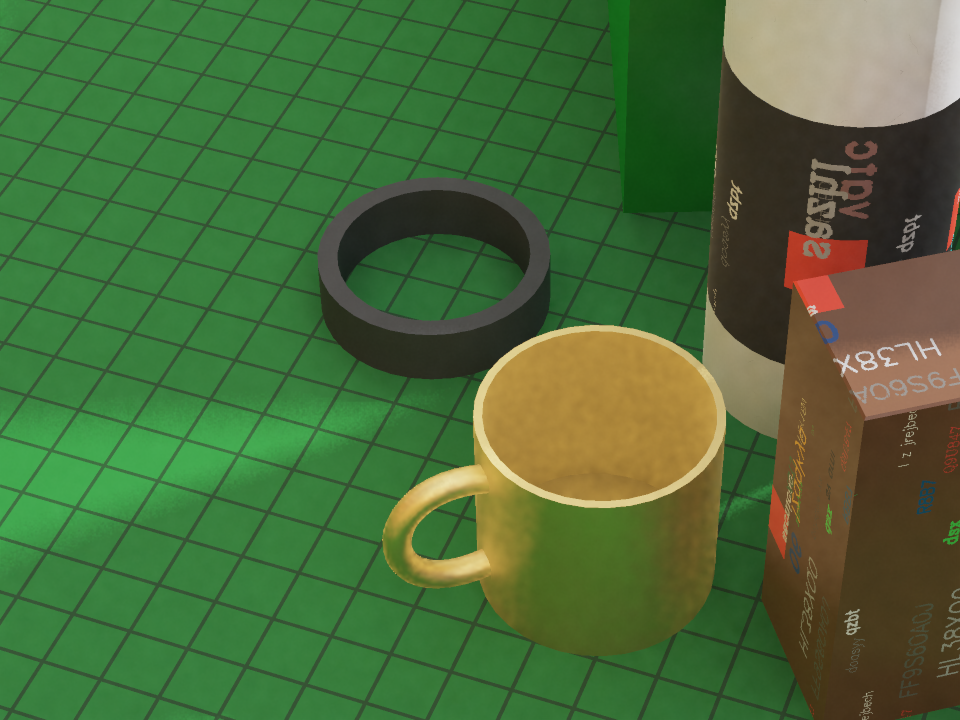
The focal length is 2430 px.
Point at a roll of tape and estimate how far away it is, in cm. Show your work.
Pixel: (429, 216)
Edge pixels: (319, 278), (549, 278)
Apparent span = 549 - 319 = 230 px
Actual span: about 9.0 cm
Depth = focal length * actual span / apparent span = 2430 * 9.0 / 230 = 95.1 cm
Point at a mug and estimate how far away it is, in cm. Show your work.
Pixel: (589, 447)
Edge pixels: (514, 628), (652, 334)
Apparent span = sqrt((652 - 514)^2 + (628 - 334)^2) = 325 px
Actual span: about 11.4 cm
Depth = focal length * actual span / apparent span = 2430 * 11.4 / 325 = 85.2 cm
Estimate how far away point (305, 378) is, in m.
0.94
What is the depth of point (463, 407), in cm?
93.1
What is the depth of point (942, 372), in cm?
72.1
